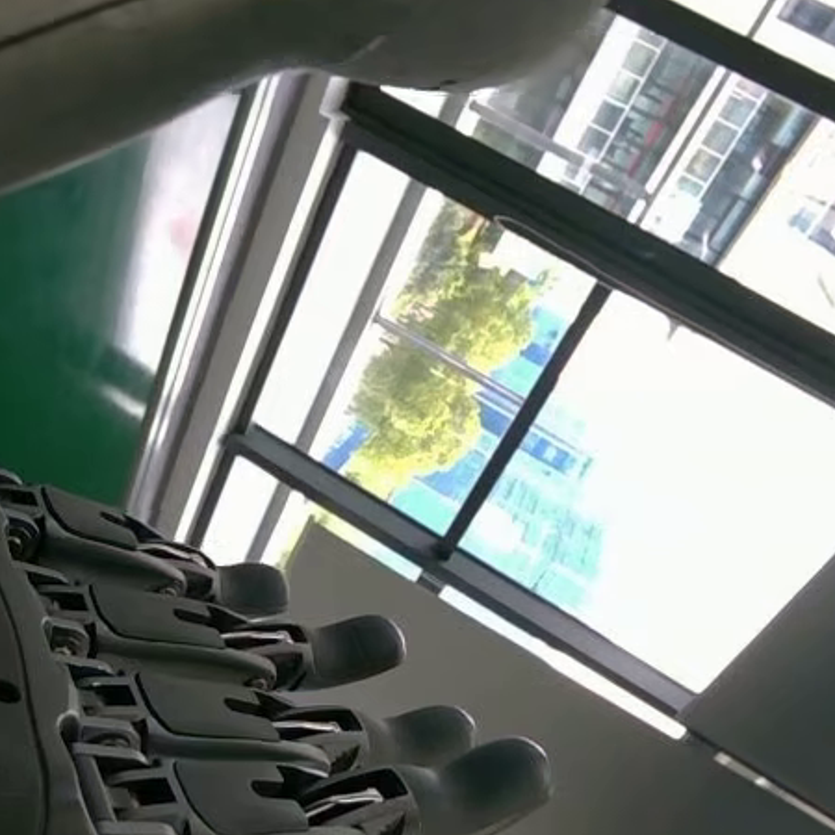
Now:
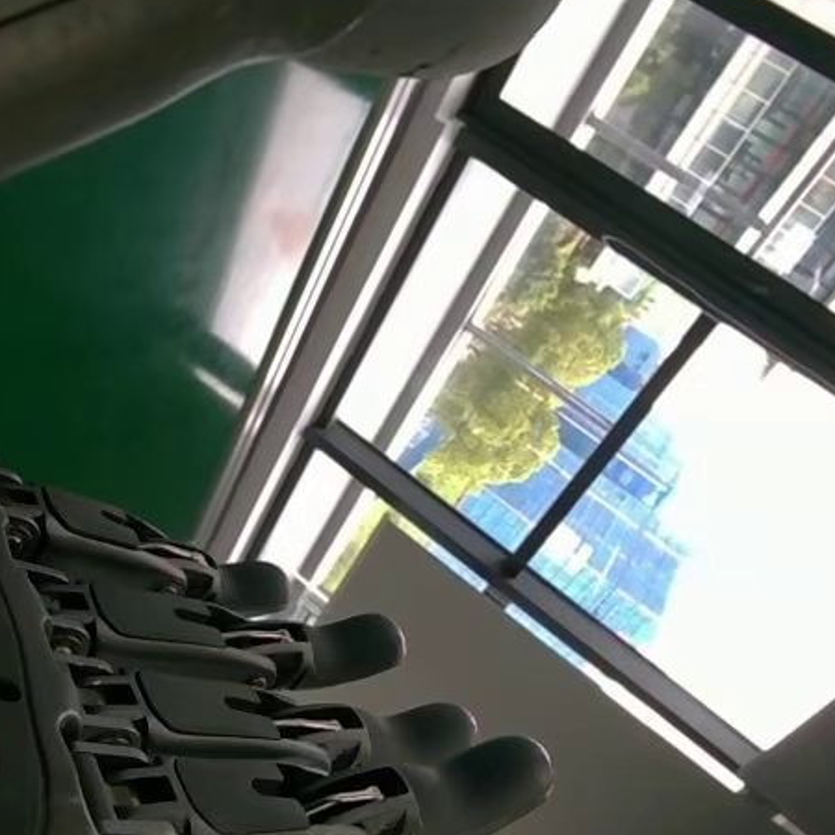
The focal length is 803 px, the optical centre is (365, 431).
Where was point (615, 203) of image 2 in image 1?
[507, 186]
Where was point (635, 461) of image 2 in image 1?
[555, 436]
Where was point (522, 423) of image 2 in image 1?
[443, 412]
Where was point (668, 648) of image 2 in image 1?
[604, 610]
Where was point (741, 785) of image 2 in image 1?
[681, 731]
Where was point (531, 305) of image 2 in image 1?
[439, 294]
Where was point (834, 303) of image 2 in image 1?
[723, 265]
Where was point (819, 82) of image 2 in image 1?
[687, 57]
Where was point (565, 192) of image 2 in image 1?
[456, 178]
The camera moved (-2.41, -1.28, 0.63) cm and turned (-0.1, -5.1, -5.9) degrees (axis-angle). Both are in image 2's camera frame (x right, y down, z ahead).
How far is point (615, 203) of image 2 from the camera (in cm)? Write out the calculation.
In image 1: (507, 186)
Lens distortion: small
Corrected for the turn = (507, 186) rotated by (0.1, 5.1, 5.9) degrees = (607, 199)
Disparity in x = 607 − 615 = -8 px, too small to triangulate
Depth ≈ 280.7 cm
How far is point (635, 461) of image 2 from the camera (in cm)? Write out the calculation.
In image 1: (555, 436)
Lens distortion: small
Corrected for the turn = (555, 436) rotated by (0.1, 5.1, 5.9) degrees = (631, 458)
Disparity in x = 631 − 635 = -4 px, too small to triangulate
Depth ≈ 299.7 cm
